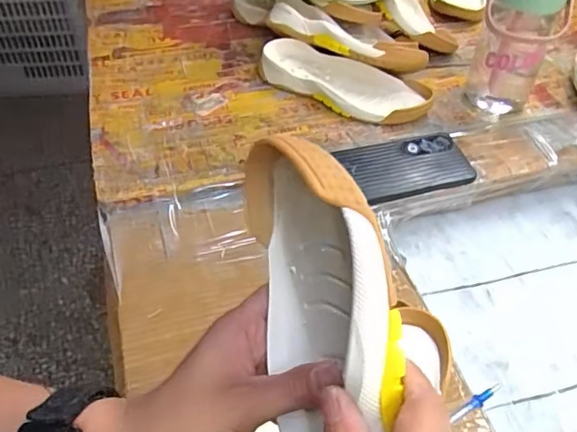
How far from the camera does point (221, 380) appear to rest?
0.27 m

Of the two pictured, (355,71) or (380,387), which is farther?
(355,71)

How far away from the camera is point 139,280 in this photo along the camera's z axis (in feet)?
1.68

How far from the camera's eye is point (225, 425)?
0.837ft

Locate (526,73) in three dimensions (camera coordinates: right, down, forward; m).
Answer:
(0.313, -0.188, 0.697)

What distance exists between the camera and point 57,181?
1.64m

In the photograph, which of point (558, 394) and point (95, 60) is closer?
point (558, 394)

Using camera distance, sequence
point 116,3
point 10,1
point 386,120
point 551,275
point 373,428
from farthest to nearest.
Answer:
1. point 10,1
2. point 116,3
3. point 386,120
4. point 551,275
5. point 373,428

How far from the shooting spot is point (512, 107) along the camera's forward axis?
69.7 cm

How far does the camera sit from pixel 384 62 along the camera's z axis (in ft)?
2.27

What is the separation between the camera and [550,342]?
51.2 centimetres

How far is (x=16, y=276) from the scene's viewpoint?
142.2cm

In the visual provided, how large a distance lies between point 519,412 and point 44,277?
1243 millimetres

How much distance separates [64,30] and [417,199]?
1.60 m

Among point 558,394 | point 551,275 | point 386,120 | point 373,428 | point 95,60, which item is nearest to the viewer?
point 373,428

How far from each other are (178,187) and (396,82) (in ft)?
1.05

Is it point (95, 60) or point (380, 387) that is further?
point (95, 60)

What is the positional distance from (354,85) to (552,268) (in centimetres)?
32.9

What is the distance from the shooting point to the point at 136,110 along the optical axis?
2.238 feet

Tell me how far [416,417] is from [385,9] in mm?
659

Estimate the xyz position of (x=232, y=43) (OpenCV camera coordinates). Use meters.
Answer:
(-0.081, -0.251, 0.794)

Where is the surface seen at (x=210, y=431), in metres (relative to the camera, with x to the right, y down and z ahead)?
(-0.035, 0.098, 0.255)
